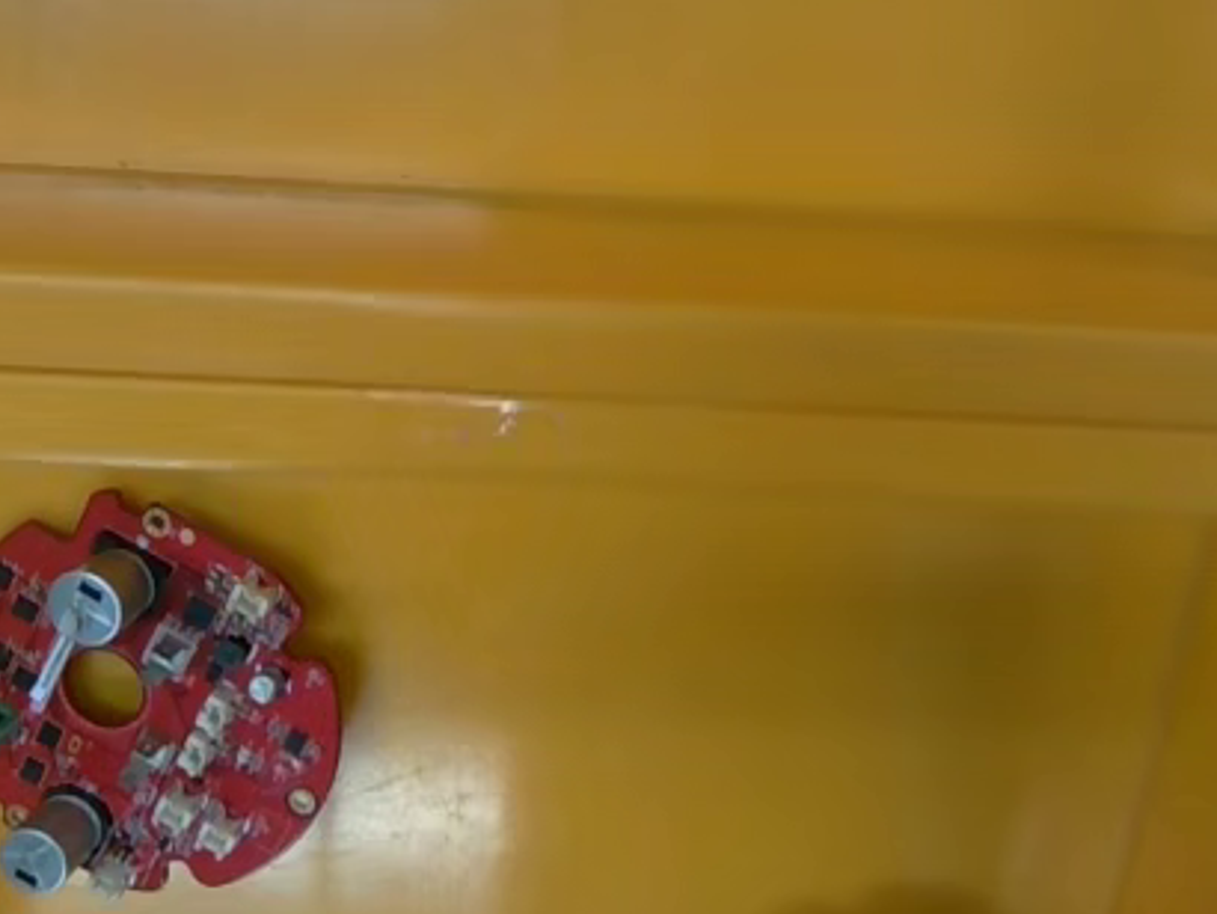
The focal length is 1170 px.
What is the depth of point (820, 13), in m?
0.22
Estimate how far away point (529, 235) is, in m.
0.21
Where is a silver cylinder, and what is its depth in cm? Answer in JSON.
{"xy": [63, 832], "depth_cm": 25.0}
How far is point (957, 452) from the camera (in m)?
0.18
